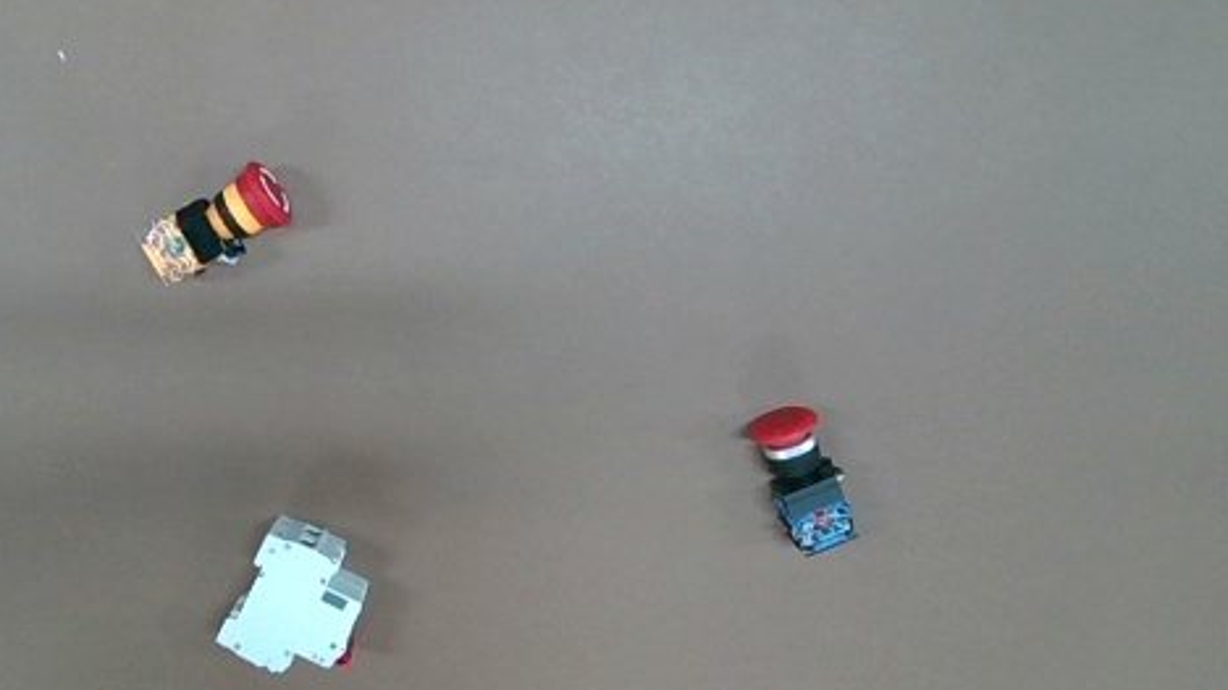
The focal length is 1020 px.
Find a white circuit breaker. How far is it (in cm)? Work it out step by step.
Position in the image: (300, 612)
Opposite edges: (270, 669), (333, 536)
Apparent size = √((333 - 270)² + (669 - 536)²) = 147 px
Physical size ≈ 8.2 cm
Depth = focal length · physical size / apparent size = 1020 · 8.2 / 147 = 56.9 cm
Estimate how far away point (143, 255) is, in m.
0.572
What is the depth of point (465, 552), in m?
0.597
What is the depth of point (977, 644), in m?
0.600
